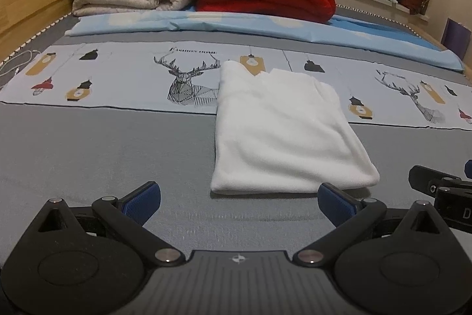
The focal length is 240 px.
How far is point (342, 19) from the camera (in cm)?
105.8
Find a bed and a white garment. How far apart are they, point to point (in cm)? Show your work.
Bed: pixel (100, 156), depth ~ 33.4 cm
White garment: pixel (279, 129), depth ~ 35.0 cm
Gap in the image plane ~ 28.0 cm
Depth gap = 35.0 - 33.4 = 1.6 cm
Distance = sqrt(gap in the image plane**2 + depth gap**2) = sqrt(28.0**2 + 1.6**2) = 28.0 cm
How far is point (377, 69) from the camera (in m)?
0.678
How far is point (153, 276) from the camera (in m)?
0.050
